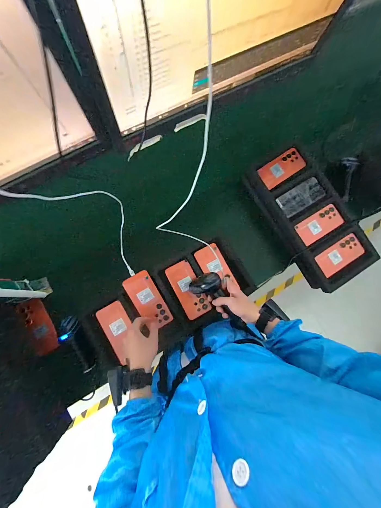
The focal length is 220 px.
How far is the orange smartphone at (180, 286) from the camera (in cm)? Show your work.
Edge pixels: (175, 264), (201, 316)
Physical size across the view ≈ 17.7 cm
Size in pixels = √((201 - 175)² + (316 - 264)²) = 58 px
Depth = focal length · physical size / size in pixels = 220 · 17.7 / 58 = 67.1 cm
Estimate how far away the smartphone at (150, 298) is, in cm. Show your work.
Edge pixels: (133, 275), (163, 326)
Physical size across the view ≈ 17.5 cm
Size in pixels = √((163 - 133)² + (326 - 275)²) = 59 px
Depth = focal length · physical size / size in pixels = 220 · 17.5 / 59 = 65.3 cm
